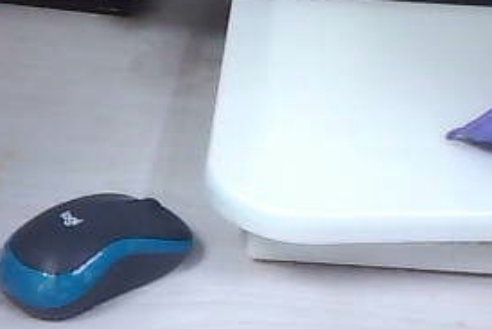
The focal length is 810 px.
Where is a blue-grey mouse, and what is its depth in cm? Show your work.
Location: (90, 248)
Endpoints: (3, 288), (172, 212)
Size in pixels = √((172 − 3)² + (288 − 212)²) = 185 px
Actual size ≈ 8.6 cm
Distance from the camera = focal length × actual size ÷ size in pixels = 810 × 8.6 ÷ 185 = 37.7 cm
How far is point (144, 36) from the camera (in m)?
0.692
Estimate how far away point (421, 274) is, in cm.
43.3
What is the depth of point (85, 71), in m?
0.616
